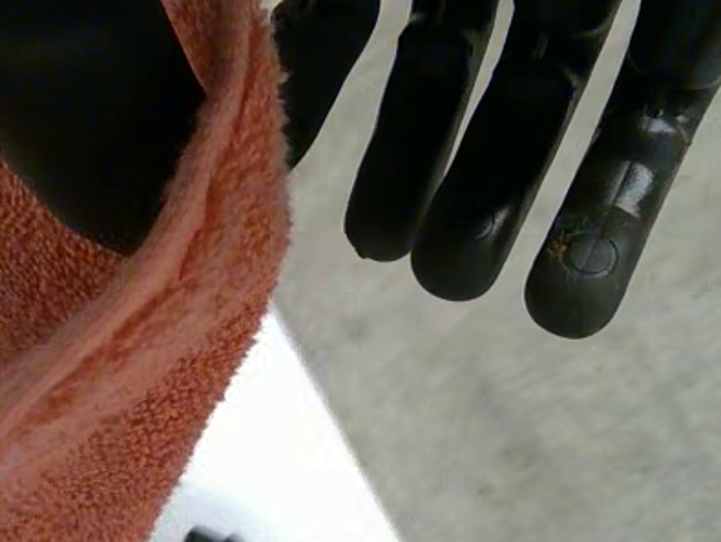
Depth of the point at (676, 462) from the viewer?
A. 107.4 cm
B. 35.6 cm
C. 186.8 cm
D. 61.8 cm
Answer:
D.
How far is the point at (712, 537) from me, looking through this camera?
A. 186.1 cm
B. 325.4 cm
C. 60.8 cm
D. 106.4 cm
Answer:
C.
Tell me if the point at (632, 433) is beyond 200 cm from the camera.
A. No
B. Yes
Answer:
A.
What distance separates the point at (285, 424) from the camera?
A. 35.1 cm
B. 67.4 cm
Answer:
B.
